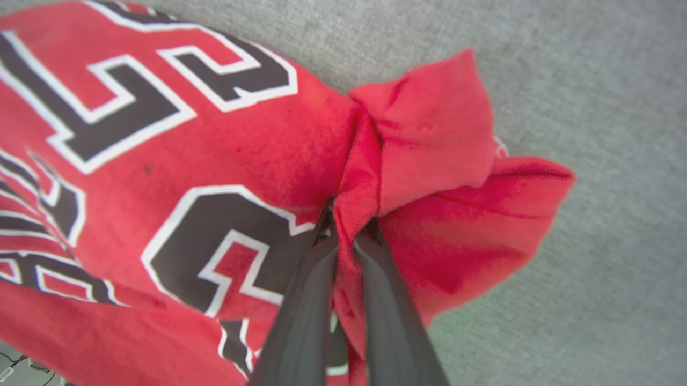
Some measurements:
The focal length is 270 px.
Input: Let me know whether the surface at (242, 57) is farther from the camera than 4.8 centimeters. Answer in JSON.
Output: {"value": true}
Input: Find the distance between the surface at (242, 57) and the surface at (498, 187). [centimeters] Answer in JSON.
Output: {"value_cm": 8.7}
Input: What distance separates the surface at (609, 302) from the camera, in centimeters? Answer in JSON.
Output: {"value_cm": 9.9}
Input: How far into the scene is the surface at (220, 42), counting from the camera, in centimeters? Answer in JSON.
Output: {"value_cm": 7.5}
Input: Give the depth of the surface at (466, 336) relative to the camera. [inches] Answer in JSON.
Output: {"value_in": 4.3}
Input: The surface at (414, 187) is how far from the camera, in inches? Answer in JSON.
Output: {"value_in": 3.1}
